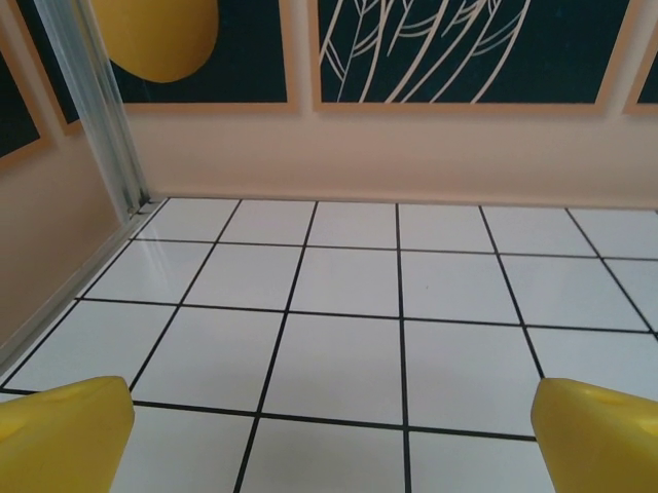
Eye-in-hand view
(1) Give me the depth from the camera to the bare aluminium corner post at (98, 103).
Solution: About 19.3 inches from the camera.
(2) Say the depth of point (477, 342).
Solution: It's 12.7 inches away.
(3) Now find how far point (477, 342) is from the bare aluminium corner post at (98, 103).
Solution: It comes to 19.7 inches.
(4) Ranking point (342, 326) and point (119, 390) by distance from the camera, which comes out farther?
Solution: Point (342, 326), it's more distant.
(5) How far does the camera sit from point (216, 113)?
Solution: Around 20.1 inches.
